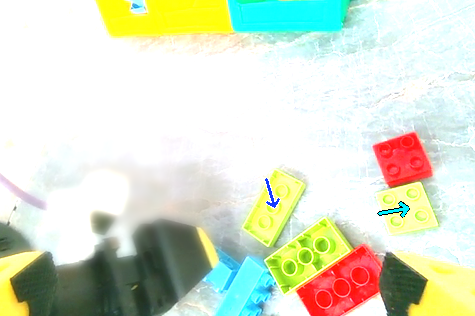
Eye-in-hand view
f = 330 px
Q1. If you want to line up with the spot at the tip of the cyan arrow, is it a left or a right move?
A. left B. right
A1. B.

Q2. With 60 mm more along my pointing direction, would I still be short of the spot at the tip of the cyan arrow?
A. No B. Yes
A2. B.

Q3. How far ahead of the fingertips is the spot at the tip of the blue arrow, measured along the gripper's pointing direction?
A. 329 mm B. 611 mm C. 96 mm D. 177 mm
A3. D.

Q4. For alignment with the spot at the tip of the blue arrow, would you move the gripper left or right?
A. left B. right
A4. B.

